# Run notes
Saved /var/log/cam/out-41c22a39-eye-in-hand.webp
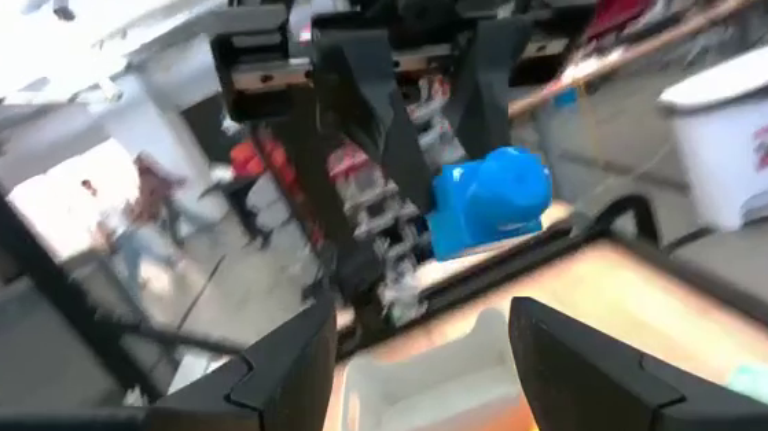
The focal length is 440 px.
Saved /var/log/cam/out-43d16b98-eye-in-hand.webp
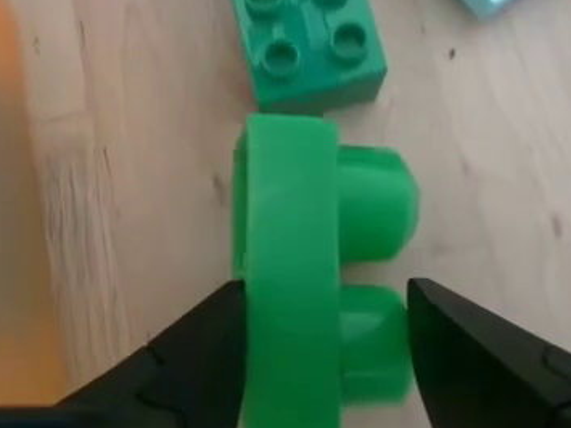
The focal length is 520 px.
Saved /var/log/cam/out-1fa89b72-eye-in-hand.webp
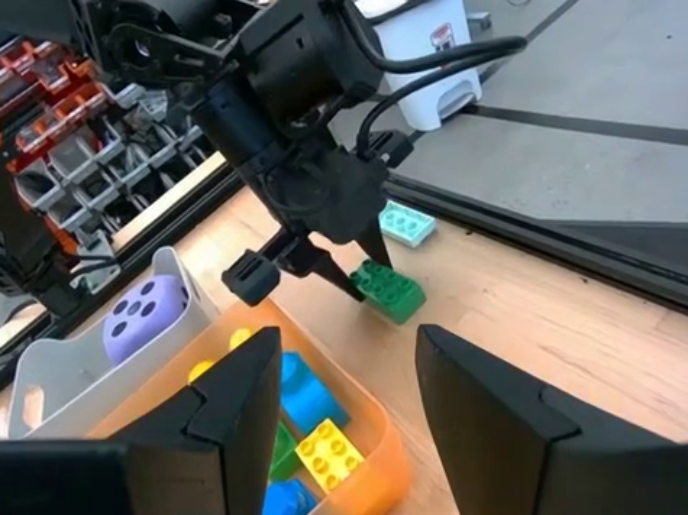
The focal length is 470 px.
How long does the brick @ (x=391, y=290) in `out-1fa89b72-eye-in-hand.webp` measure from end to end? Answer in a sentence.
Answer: I make the brick @ (x=391, y=290) in `out-1fa89b72-eye-in-hand.webp` about 2.5 inches.
